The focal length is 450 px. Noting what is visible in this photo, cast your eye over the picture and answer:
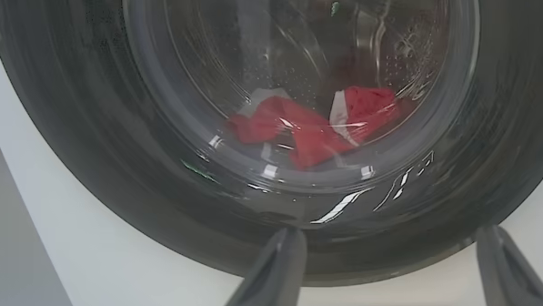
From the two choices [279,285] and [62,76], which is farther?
[62,76]

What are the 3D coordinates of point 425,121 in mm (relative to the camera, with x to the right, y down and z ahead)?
(158, -34, 449)

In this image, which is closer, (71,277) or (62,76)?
(62,76)

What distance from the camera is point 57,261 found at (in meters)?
0.570

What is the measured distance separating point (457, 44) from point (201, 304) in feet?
1.395

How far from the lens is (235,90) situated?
0.541m

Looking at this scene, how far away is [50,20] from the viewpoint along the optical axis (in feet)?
1.360

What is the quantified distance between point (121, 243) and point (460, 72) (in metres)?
0.410

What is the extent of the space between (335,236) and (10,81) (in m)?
0.312

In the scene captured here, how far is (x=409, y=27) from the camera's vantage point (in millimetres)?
439

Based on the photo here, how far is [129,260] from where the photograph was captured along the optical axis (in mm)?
550

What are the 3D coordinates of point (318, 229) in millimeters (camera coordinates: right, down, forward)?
(47, 79, 452)

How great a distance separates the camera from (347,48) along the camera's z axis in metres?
0.487

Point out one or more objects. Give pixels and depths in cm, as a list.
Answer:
- white washing machine [72, 259]: 56.3 cm

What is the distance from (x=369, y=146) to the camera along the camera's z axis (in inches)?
19.91

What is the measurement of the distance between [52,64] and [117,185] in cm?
11.7

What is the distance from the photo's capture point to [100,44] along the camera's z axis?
43.3 cm
